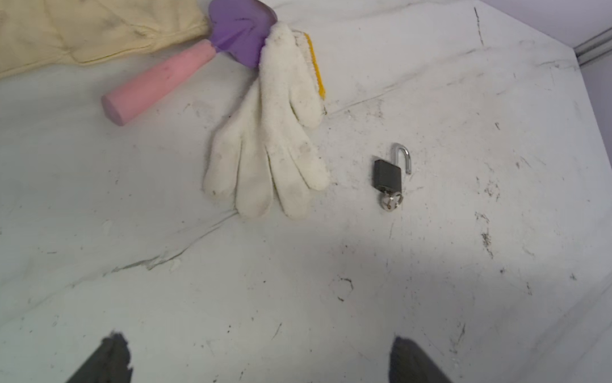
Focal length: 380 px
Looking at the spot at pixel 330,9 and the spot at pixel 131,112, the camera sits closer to the spot at pixel 131,112.
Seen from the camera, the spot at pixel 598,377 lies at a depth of 51.6 cm.
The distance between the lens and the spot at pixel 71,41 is 27.1 cm.
